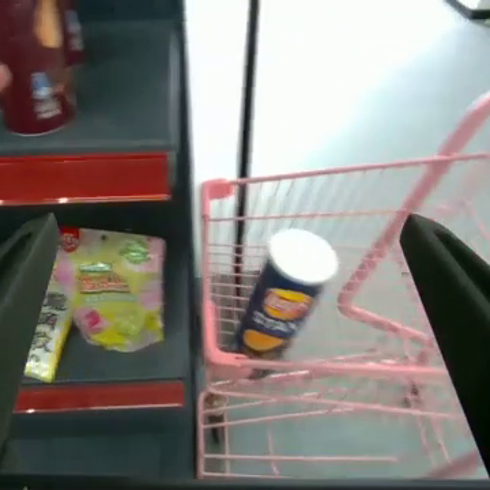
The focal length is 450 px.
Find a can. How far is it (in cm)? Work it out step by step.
Location: (301, 264)
Edge pixels: (255, 285), (313, 306)
Span in the image = sqrt((313 - 255)^2 + (306 - 285)^2) = 62 px
Actual span ≈ 6.2 cm
Distance = focal length * actual span / span in the image = 450 * 6.2 / 62 = 45.0 cm
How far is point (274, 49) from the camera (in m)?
2.739
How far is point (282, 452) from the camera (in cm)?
108.9
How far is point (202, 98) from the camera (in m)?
2.276
